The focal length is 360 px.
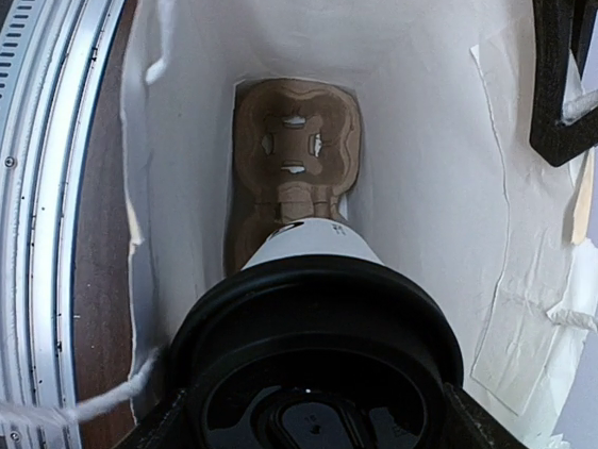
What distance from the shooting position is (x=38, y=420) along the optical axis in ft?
0.861

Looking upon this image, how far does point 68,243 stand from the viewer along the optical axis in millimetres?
283

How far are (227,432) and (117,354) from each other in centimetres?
27.8

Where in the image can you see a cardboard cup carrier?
[294, 155]

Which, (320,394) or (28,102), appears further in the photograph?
(28,102)

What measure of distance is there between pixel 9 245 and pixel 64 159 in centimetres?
9.7

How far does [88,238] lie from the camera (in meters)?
0.291

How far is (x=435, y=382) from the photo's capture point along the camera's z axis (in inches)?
2.98

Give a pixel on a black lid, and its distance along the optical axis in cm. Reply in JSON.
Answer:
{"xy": [316, 337], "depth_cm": 7.3}

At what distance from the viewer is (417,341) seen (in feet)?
0.271

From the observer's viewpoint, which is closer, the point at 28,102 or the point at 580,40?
the point at 580,40

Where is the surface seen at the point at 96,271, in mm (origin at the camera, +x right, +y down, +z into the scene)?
(-186, 44, 294)

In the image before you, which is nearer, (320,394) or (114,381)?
(320,394)

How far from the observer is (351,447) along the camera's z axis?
3.15 inches

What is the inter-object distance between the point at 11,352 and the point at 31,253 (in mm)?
102

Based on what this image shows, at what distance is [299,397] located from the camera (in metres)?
0.077

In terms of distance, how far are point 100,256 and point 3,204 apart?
110mm

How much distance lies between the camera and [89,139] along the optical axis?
0.289 m

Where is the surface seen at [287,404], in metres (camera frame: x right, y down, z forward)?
(-0.003, 0.042, 0.077)
